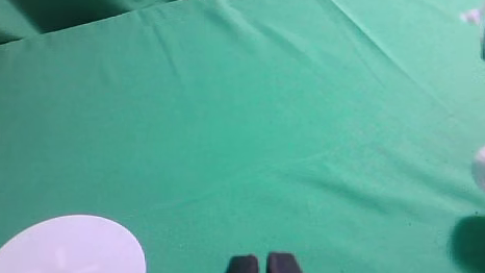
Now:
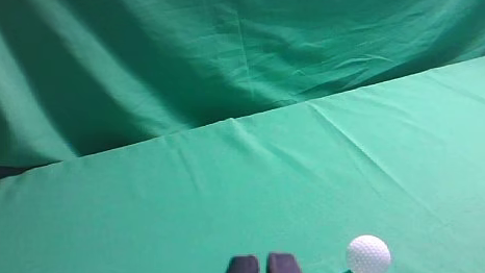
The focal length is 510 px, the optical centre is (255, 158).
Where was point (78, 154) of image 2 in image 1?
[40, 31]
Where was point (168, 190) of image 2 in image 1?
[143, 74]
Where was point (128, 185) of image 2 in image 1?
[98, 68]
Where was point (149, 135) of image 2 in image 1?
[120, 10]
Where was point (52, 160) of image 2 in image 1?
[11, 38]
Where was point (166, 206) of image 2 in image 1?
[141, 93]
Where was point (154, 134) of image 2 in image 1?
[126, 8]
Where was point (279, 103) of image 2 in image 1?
out of view
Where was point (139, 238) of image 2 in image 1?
[114, 128]
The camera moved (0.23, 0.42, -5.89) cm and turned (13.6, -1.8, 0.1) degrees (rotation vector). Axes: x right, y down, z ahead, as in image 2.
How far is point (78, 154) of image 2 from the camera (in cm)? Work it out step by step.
Same point in image 1: (40, 31)
Lens distortion: small
Without the rotation = (40, 31) rotated by (-13.6, 1.8, -0.1) degrees = (65, 156)
Shift in x = 65 - 78 = -13 px
Pixels from centre = 65 - 255 = -190 px
Depth = (focal length · move right - pixels from centre · move ahead) / shift = (510 · 0.23 - (-190) · (-5.89)) / (-13) = (117.3 - 1119.1) / (-13) = -1001.8 / (-13) = 77.1 cm
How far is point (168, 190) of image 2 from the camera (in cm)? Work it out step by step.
Same point in image 1: (143, 74)
Lens distortion: small
Without the rotation = (143, 74) rotated by (-13.6, 1.8, -0.1) degrees = (161, 196)
Shift in x = 161 - 168 = -7 px, too small to triangulate
Depth by eye ≈ 65.5 cm
